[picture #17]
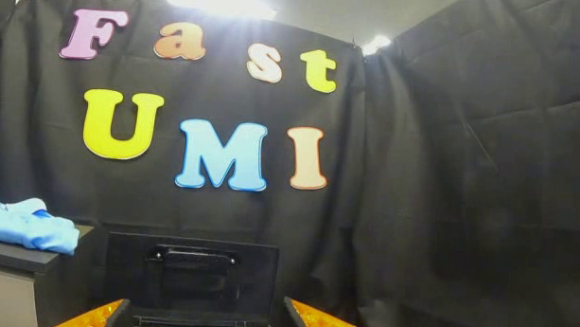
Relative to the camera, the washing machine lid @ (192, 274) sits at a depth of 54.7 cm.
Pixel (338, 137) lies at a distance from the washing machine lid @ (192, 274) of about 98.2 cm.
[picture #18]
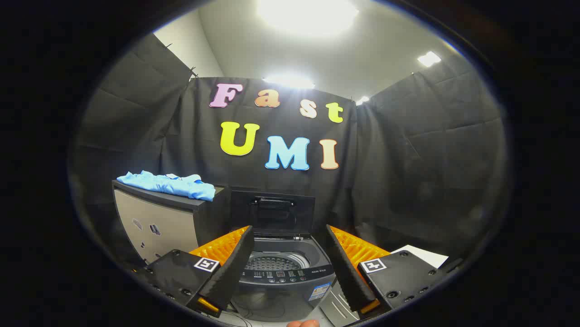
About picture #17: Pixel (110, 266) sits 47.8 cm from the camera.
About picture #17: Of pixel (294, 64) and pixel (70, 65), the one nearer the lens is pixel (70, 65).
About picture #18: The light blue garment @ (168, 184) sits 29.2 cm from the camera.
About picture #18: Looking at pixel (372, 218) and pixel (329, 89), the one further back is pixel (329, 89).
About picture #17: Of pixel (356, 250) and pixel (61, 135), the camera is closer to pixel (61, 135).
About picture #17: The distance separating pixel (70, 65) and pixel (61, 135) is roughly 36.3 cm.
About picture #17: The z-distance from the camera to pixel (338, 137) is 135.8 cm.
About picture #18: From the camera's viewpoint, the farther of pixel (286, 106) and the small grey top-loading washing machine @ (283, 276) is pixel (286, 106).
